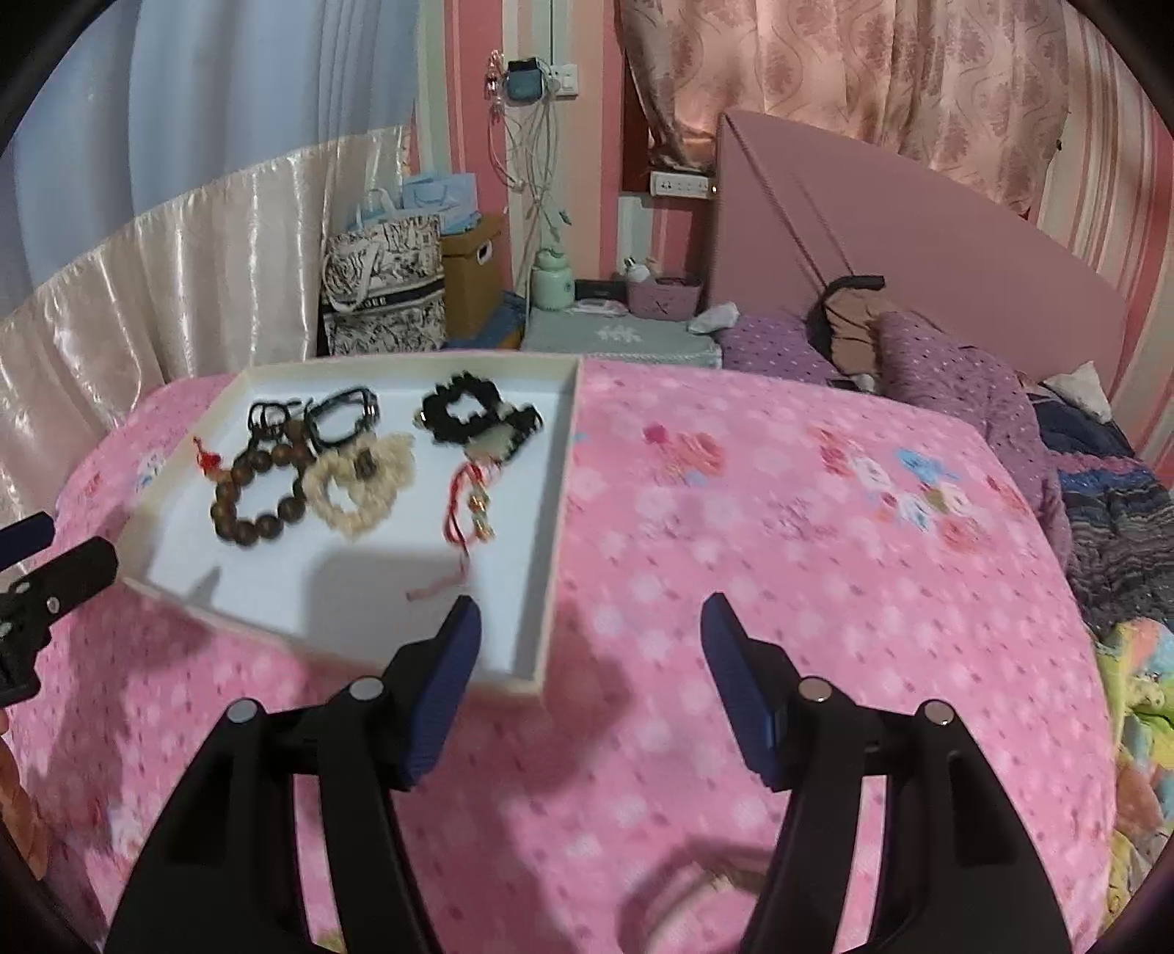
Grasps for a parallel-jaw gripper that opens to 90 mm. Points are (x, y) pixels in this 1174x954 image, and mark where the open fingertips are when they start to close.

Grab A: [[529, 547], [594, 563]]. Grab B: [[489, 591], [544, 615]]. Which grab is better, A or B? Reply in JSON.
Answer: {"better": "A", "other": "finger_hits_object"}

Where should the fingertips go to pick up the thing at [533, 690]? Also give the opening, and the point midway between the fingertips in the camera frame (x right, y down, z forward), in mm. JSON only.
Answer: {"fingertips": [[533, 572], [585, 584]], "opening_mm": 28, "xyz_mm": [-15, 49, 227]}

